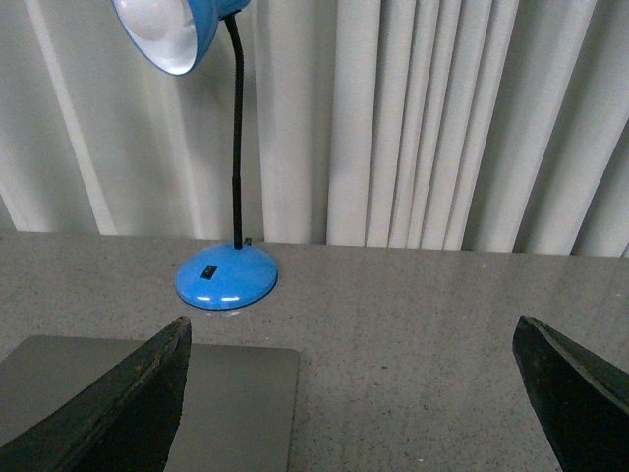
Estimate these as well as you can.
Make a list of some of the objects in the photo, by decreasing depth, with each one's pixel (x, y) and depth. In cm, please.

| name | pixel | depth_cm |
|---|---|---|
| white curtain | [484, 125] | 50.6 |
| dark gray mat | [238, 405] | 36.7 |
| blue desk lamp | [175, 35] | 36.1 |

